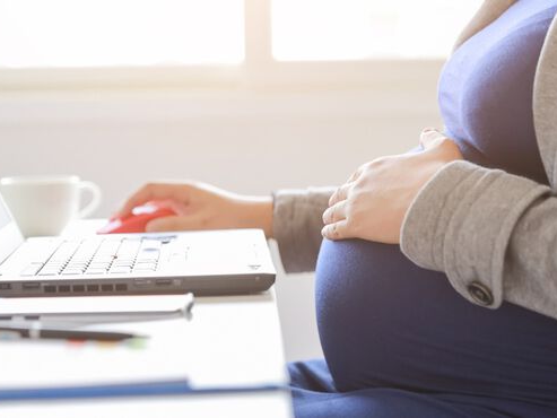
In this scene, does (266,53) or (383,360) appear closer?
(383,360)

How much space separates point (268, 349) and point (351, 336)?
0.81ft

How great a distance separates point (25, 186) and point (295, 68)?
715 mm

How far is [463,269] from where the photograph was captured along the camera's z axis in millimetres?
704

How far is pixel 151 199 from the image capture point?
1189mm

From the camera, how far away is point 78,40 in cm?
176

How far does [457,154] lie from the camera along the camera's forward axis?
88 centimetres

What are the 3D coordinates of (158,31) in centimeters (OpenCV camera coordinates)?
(-24, -35, 177)

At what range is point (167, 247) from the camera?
938 millimetres

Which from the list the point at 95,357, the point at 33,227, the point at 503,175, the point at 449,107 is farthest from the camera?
the point at 33,227

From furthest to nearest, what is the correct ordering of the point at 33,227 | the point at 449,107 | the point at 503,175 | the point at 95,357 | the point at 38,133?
the point at 38,133
the point at 33,227
the point at 449,107
the point at 503,175
the point at 95,357

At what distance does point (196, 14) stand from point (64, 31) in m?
0.26

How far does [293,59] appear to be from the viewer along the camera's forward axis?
1767 millimetres

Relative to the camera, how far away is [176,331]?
64 cm

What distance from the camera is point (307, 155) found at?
171cm

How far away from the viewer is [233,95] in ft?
5.56

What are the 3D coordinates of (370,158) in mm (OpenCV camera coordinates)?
(175, -96, 1723)

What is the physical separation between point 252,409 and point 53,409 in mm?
106

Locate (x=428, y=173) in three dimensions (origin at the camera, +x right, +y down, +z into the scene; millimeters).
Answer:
(138, -33, 831)

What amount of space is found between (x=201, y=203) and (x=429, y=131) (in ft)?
1.10

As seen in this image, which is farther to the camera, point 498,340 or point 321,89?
point 321,89

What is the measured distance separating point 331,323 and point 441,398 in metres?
0.13

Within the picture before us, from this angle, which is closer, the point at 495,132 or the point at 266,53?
the point at 495,132
